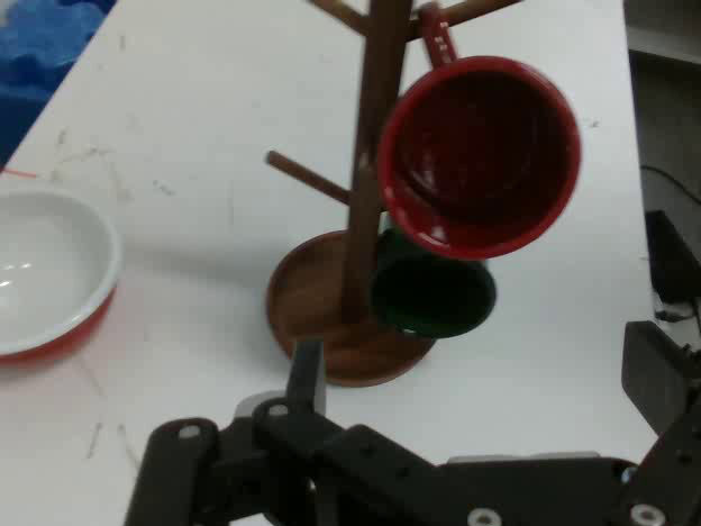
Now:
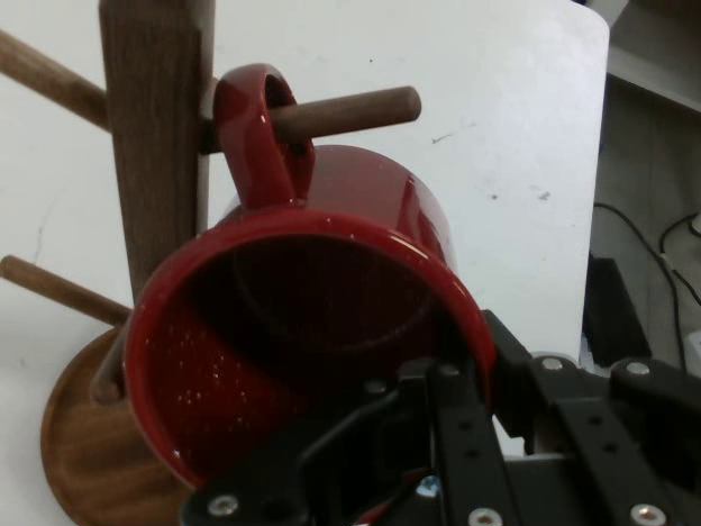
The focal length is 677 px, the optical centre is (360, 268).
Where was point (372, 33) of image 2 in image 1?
hidden
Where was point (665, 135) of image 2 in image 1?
[688, 98]
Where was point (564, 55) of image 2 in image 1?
[586, 20]
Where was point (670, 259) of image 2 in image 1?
out of view
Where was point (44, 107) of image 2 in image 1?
[207, 116]
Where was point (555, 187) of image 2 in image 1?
[600, 116]
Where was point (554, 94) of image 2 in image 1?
[584, 50]
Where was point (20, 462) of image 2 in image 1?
[255, 342]
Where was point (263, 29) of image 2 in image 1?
[347, 39]
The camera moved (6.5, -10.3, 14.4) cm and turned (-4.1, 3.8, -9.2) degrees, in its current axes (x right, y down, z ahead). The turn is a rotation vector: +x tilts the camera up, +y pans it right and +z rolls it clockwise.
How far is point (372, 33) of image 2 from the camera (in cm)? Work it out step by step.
Same point in image 1: hidden, so can't triangulate
Depth ≈ 61.8 cm
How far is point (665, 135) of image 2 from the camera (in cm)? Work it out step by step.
Same point in image 1: (688, 98)
Lens distortion: small
Without the rotation = (688, 98) rotated by (4.1, -3.8, 9.2) degrees = (666, 103)
Shift in y = 103 - 135 = -32 px
Pixels from centre = 103 - 268 = -165 px
Depth = (focal length * move down - pixels from centre * move ahead) / shift = (677 * (-10.3) - (-165) * 14.4) / (-32) = (-6973.1 - (-2376)) / (-32) = -4597.1 / (-32) = 143.7 cm
